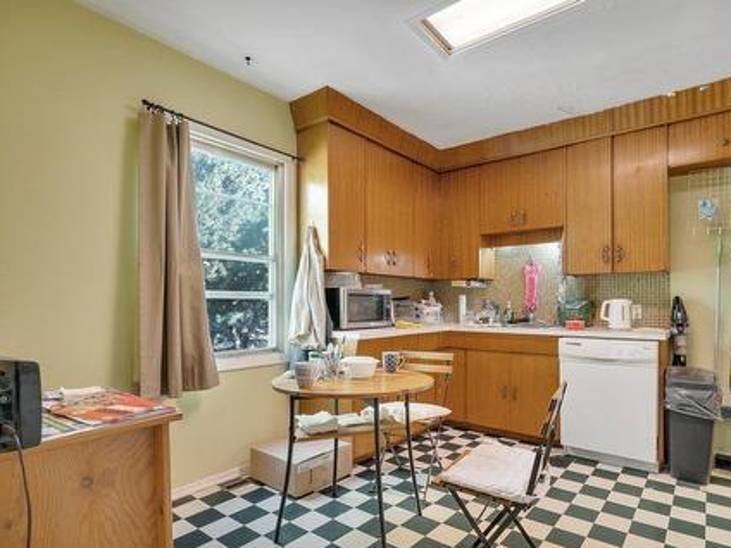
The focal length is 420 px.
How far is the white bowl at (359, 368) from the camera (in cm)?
205.1
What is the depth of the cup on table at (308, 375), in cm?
187.3
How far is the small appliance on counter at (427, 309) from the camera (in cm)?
411.9
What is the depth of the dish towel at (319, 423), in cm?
211.8
